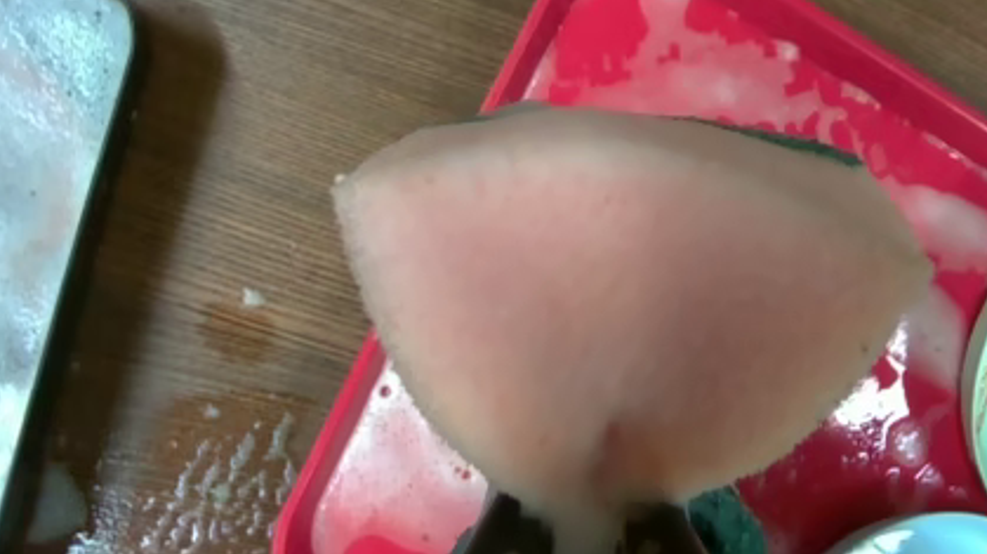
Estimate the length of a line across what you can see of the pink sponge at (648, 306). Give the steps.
Physical span: about 4.6 cm
Endpoints: (602, 110), (692, 494)
Span in pixels = sqrt((692 - 602)^2 + (494 - 110)^2) = 394 px
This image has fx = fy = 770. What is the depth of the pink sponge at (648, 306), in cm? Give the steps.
Distance = focal length * physical span / span in pixels = 770 * 4.6 / 394 = 9.0 cm
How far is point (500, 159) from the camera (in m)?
0.088
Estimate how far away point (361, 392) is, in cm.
27.8
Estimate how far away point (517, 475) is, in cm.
8.3
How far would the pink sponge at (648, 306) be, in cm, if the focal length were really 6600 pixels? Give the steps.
Distance = focal length * physical span / span in pixels = 6600 * 4.6 / 394 = 77.1 cm
